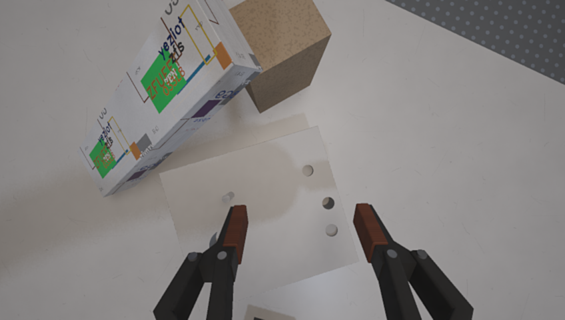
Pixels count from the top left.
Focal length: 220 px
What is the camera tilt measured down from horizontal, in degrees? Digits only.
88
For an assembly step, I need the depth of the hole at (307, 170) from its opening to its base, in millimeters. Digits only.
6
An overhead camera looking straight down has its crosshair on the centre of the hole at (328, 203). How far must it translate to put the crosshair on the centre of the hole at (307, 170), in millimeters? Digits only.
35
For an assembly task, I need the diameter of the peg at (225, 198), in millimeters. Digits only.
7
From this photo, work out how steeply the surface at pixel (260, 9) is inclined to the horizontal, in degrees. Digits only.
0
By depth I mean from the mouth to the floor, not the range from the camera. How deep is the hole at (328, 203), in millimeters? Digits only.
23
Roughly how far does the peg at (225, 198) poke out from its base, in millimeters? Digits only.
20
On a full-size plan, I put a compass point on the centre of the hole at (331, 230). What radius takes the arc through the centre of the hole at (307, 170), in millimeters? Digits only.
58
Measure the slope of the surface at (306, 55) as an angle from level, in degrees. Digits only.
90
